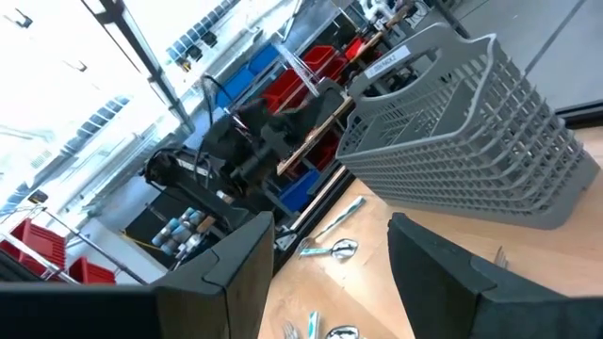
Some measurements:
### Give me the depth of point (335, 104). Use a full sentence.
From where the picture was taken, point (335, 104) is about 3.339 m away.

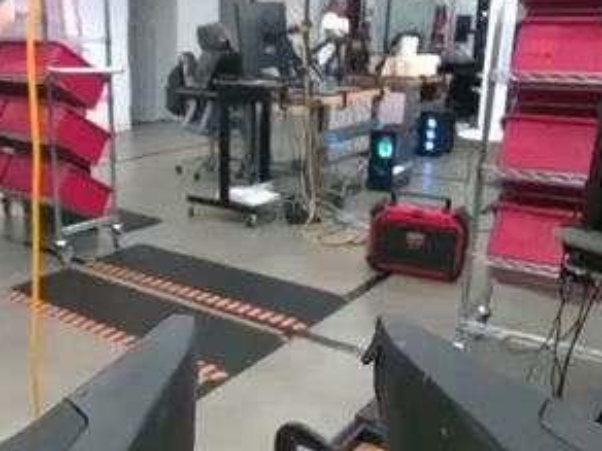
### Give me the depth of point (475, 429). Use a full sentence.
From where the picture was taken, point (475, 429) is about 0.074 m away.

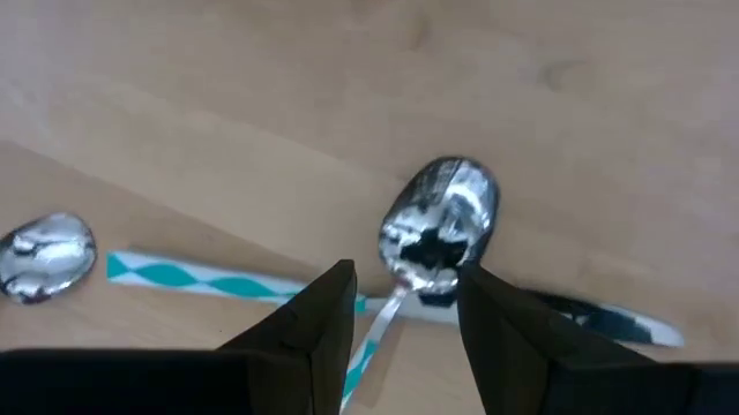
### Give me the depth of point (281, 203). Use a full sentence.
From where the picture was taken, point (281, 203) is about 0.164 m away.

